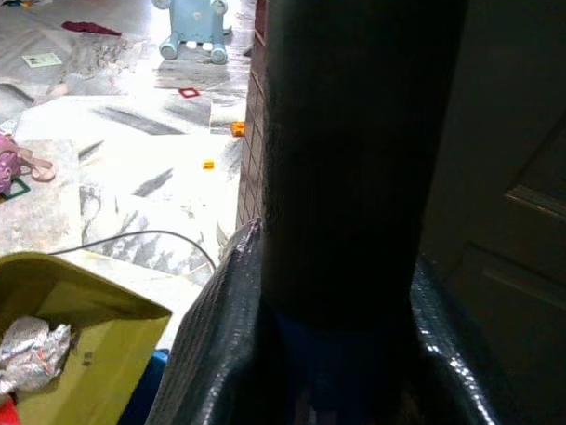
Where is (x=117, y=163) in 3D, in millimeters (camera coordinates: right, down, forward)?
(-531, -158, 1198)

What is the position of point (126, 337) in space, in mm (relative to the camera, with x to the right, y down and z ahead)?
(-225, 179, 542)

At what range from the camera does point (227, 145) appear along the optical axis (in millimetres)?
1339

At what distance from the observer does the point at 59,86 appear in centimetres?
147.5

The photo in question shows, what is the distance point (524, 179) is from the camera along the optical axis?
0.341 meters

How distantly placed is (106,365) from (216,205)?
0.649 metres

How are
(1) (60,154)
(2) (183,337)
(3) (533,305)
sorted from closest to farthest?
1. (2) (183,337)
2. (3) (533,305)
3. (1) (60,154)

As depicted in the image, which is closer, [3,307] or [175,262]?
[3,307]

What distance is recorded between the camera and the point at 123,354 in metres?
0.530

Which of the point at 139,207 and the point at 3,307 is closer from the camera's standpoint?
the point at 3,307

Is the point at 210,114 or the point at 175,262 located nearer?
the point at 175,262

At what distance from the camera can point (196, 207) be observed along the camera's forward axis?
1104 mm

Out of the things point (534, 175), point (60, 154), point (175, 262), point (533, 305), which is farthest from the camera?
point (60, 154)

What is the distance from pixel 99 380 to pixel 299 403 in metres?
0.542

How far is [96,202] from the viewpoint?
107.1 cm

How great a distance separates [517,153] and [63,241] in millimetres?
1005

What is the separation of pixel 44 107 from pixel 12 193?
0.469 m

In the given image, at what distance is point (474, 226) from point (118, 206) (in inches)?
37.45

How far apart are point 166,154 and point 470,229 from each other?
1065 millimetres

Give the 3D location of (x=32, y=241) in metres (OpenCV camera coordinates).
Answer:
(-0.634, 0.073, 0.950)

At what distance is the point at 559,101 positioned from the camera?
295 mm

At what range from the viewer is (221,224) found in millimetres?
1071

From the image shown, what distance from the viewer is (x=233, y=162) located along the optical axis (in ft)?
4.184
